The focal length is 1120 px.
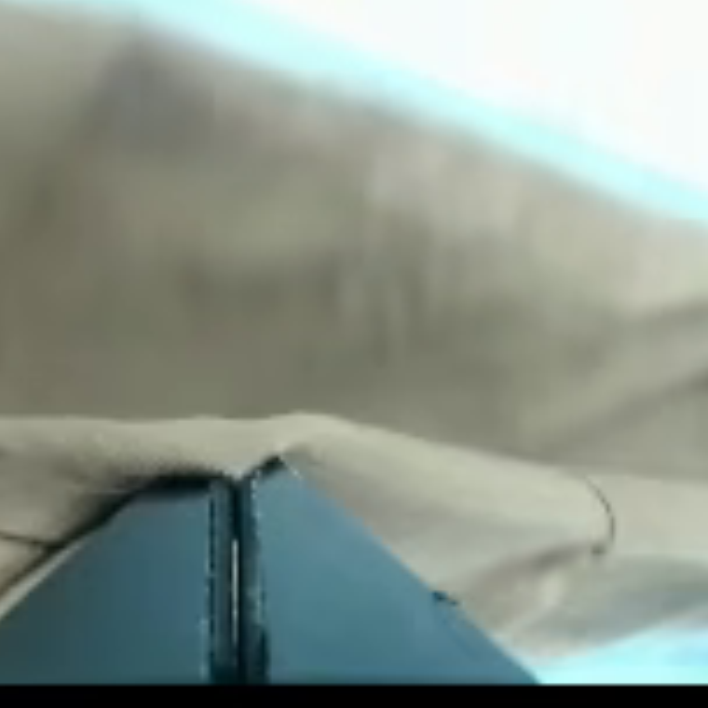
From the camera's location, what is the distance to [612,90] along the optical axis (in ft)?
1.243

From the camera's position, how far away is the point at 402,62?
1.019 feet

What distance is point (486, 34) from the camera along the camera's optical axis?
331 millimetres

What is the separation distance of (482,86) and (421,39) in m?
0.030

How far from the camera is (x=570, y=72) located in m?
0.362

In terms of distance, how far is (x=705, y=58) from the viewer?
41.2cm

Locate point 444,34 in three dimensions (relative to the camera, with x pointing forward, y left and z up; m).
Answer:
(0.319, -0.026, 0.091)

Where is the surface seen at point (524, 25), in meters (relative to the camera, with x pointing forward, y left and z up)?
(0.341, -0.051, 0.100)

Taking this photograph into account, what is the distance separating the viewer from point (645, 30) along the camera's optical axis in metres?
0.384

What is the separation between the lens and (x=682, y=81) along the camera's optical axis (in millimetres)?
405

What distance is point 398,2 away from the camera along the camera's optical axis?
11.98 inches

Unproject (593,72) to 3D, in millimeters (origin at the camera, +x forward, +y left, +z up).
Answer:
(370, -78, 92)

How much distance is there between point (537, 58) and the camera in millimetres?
349
